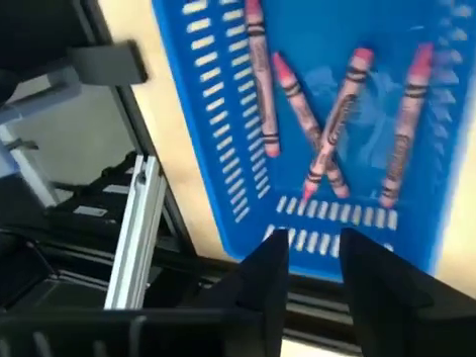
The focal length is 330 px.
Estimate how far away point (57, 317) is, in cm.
3.5
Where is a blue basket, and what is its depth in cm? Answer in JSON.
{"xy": [316, 28], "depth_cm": 16.0}
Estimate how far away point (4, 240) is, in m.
0.40
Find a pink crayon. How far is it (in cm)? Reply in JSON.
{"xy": [420, 69], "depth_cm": 14.9}
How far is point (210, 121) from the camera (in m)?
0.16
